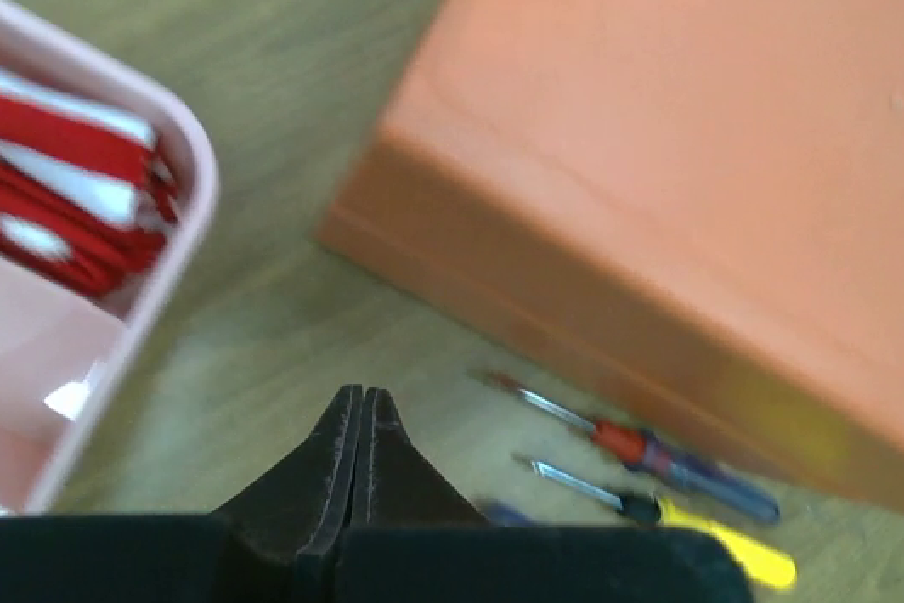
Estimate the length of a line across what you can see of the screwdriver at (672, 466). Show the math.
True size ≈ 15.9 cm
Edges: (482, 371), (777, 519)
Apparent size = √((777 − 482)² + (519 − 371)²) = 330 px
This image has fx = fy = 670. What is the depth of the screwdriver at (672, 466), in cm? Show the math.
Distance from the camera = focal length × true size / apparent size = 670 × 15.9 / 330 = 32.3 cm
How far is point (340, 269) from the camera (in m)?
0.283
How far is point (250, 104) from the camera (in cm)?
27.6
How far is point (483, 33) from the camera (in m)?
0.143
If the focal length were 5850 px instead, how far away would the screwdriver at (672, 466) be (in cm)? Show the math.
Distance from the camera = focal length × true size / apparent size = 5850 × 15.9 / 330 = 281.9 cm
